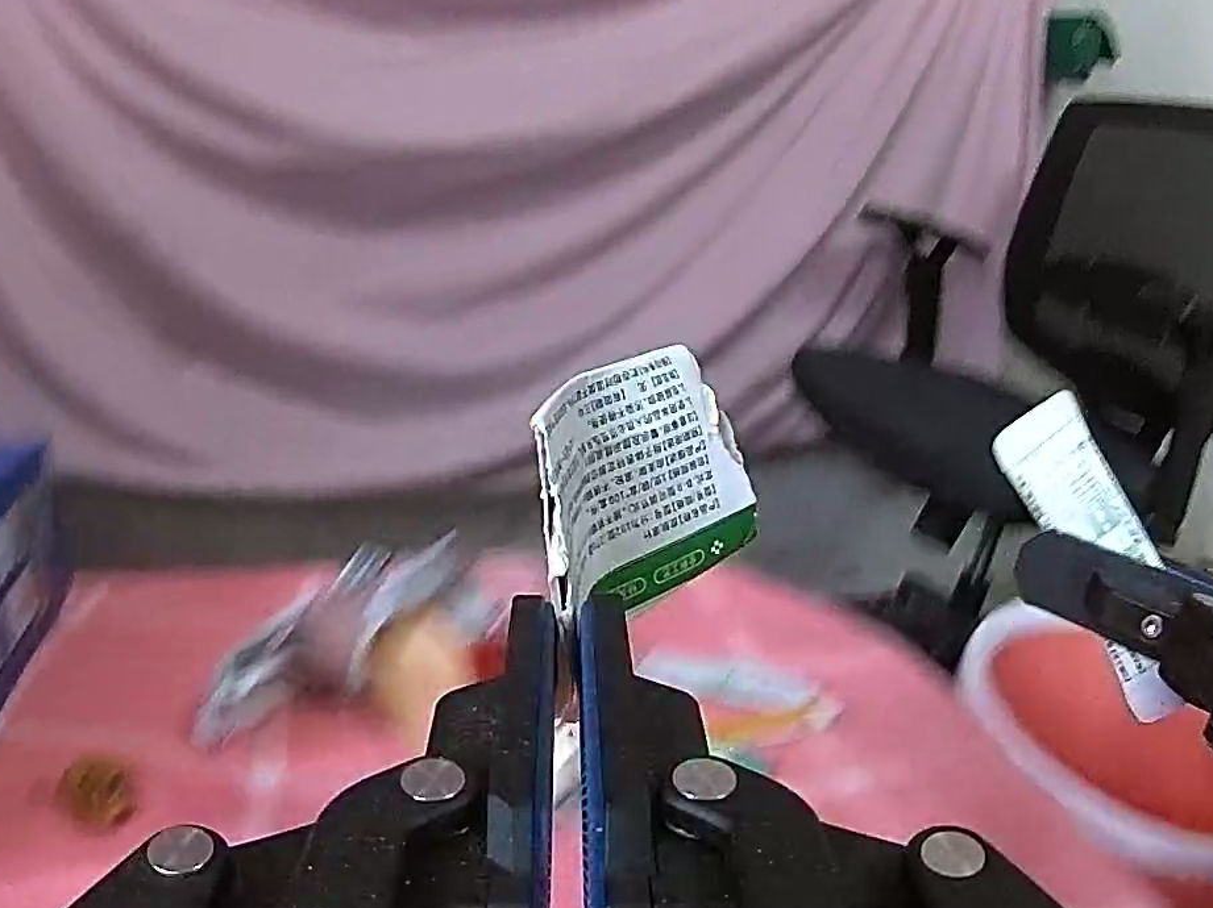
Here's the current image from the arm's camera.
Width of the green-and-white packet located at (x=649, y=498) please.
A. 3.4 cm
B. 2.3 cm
A
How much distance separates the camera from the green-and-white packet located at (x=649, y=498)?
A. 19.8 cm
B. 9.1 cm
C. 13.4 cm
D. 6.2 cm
C
